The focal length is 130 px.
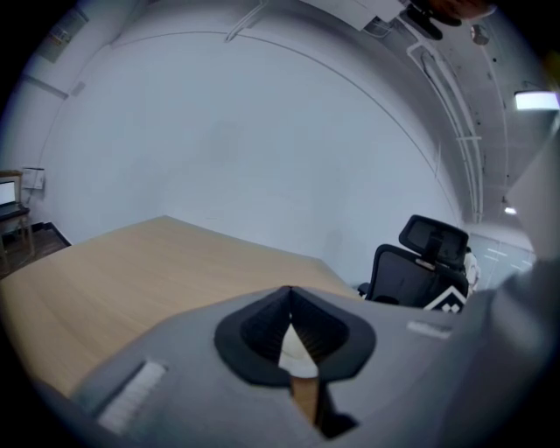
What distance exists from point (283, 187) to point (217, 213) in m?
0.38

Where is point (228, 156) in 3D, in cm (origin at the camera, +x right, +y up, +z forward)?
(-28.7, 34.8, 61.4)

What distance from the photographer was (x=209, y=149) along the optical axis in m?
0.58

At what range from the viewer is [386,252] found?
0.58 metres

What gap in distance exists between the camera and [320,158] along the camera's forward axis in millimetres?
736

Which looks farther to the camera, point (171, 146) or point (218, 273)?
point (171, 146)

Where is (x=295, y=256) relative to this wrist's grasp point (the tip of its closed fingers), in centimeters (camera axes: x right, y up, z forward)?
(5.6, -14.2, 63.6)

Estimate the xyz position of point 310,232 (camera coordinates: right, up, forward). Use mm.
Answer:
(159, -57, 797)

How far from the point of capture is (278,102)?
2.024 feet

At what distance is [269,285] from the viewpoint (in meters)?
0.40

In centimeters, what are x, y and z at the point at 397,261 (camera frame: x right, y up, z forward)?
(56.6, -19.1, 52.7)

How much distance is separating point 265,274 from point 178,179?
0.65 metres

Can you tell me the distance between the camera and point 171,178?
1.820 feet

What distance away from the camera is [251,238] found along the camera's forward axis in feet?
2.35

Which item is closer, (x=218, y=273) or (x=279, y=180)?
(x=218, y=273)

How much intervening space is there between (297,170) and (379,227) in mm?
808

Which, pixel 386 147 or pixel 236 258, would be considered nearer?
pixel 236 258

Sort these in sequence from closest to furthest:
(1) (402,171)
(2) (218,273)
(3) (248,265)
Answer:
1. (2) (218,273)
2. (3) (248,265)
3. (1) (402,171)

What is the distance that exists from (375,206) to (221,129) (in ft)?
3.77

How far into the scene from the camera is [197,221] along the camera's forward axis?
627 millimetres

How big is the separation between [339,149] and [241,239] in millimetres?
818

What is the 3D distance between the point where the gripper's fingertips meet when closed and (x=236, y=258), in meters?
0.44

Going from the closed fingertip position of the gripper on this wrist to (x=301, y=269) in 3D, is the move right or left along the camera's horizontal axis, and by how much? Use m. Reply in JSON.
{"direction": "right", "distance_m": 0.074}

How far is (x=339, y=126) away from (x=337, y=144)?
0.14 meters

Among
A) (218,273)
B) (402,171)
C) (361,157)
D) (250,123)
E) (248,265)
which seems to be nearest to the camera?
(218,273)

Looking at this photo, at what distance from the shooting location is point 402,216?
1021 millimetres

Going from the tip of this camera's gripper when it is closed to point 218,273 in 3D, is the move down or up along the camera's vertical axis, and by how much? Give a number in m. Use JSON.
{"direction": "down", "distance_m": 0.100}
